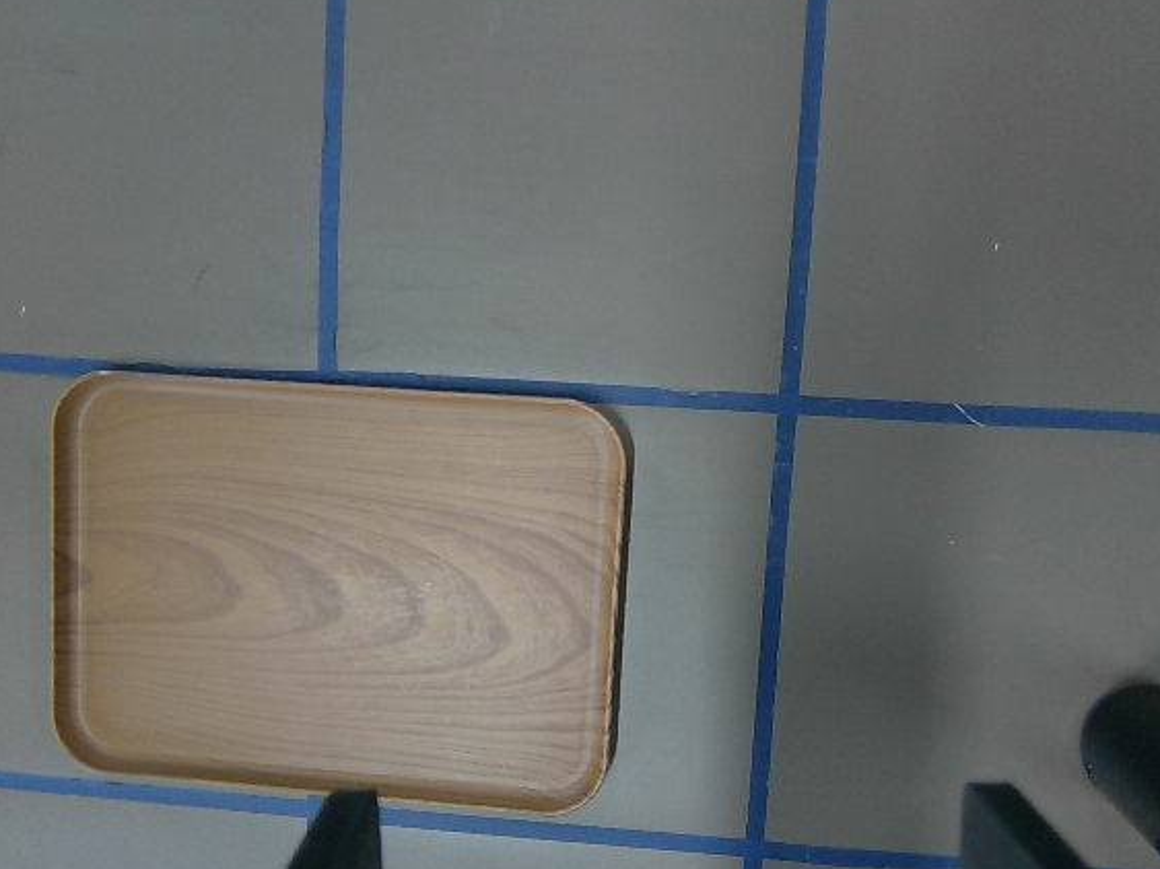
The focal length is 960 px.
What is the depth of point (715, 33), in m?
0.476
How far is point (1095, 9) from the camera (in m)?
0.461
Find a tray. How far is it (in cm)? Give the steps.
Location: (326, 587)
Edges: (54, 574), (616, 610)
Size in the image = sqrt((616 - 54)**2 + (610 - 574)**2) = 563 px
Actual size ~ 31.1 cm
Distance from the camera = focal length * actual size / size in the image = 960 * 31.1 / 563 = 53.0 cm
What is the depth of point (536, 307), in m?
0.497
